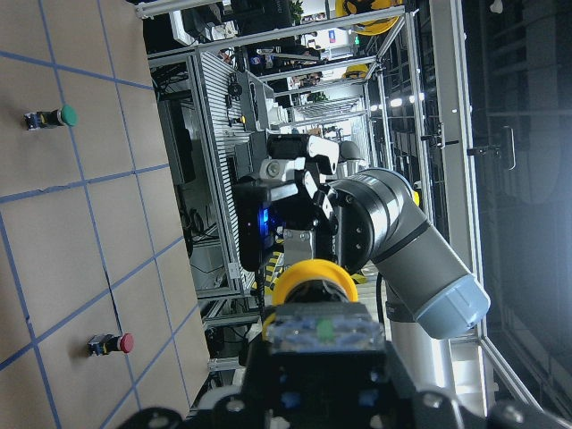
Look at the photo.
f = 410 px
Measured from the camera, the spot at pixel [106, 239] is 93.6 centimetres away.
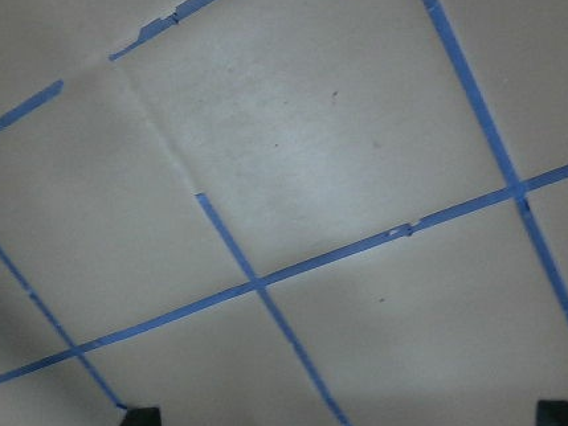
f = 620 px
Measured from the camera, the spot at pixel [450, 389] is 58.4 centimetres away.
